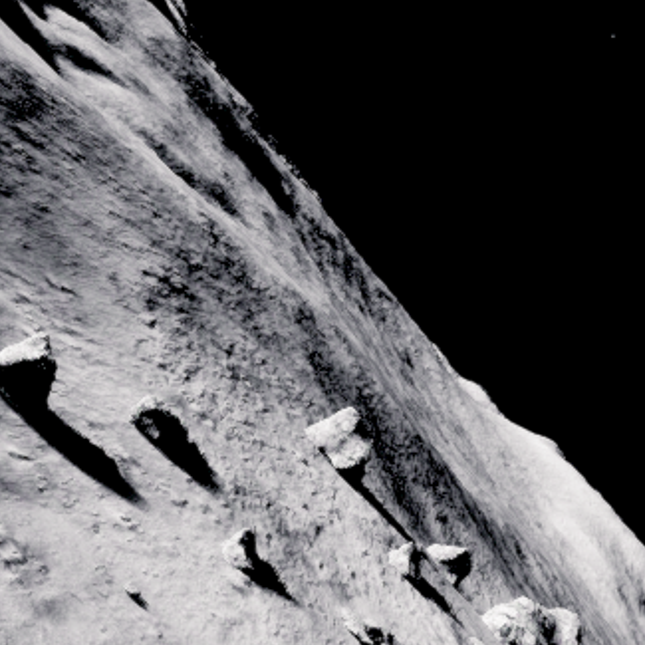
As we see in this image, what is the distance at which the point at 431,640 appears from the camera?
3415 centimetres

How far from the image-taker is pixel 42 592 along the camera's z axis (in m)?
11.9

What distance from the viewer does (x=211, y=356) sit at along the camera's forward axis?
49.6 meters

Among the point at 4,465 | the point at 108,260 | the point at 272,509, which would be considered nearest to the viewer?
the point at 4,465

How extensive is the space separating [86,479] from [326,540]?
19.4 metres

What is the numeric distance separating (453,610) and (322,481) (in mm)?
14117

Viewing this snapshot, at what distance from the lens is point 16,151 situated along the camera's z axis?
4444 centimetres

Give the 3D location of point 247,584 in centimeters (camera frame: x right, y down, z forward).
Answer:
(-278, 962, 2191)

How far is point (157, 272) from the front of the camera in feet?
175

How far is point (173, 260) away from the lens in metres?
59.3

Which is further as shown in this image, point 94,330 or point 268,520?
point 94,330

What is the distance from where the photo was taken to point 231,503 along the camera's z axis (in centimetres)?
2844

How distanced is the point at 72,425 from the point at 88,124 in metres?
50.5

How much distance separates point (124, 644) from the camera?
12590 millimetres

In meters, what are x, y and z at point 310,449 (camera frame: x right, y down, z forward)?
(-1.12, 10.89, 52.12)

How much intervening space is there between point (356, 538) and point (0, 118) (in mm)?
38408

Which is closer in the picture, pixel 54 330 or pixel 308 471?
pixel 54 330

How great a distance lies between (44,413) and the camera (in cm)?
2063

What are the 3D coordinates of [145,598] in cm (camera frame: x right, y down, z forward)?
(-457, 714, 1525)

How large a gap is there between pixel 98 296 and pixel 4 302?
11.6 m

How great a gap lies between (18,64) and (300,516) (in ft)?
158

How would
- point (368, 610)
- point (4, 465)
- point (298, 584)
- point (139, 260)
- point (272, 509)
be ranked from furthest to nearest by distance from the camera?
1. point (139, 260)
2. point (272, 509)
3. point (368, 610)
4. point (298, 584)
5. point (4, 465)

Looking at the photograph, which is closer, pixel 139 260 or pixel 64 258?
pixel 64 258
